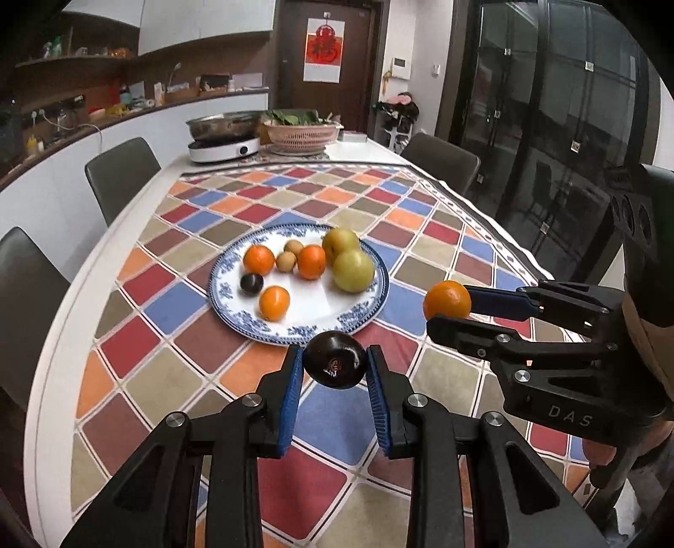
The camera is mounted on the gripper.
Q: Given the surface at 177,108 and the surface at 407,446, return the one farther from the camera. Answer in a sentence.
A: The surface at 177,108 is further away.
Q: From the camera's viewpoint, is the surface at 431,379 closer in than the surface at 540,384? (Y/N)
A: N.
Q: Say the depth of the surface at 308,210. Report lengths in mm. Answer in a sentence.
A: It's roughly 460 millimetres from the lens.
Q: I'm checking: the surface at 333,163 further than 400 millimetres from the camera? (Y/N)
A: Y.
Q: How far off is the surface at 399,404 from whoever took this picture, in mm? Tell me briefly.
A: Roughly 77 millimetres from the viewpoint.
Q: Distance of the surface at 308,210 relative to the surface at 407,446, in mm? Tell me briefly.
A: About 444 millimetres.
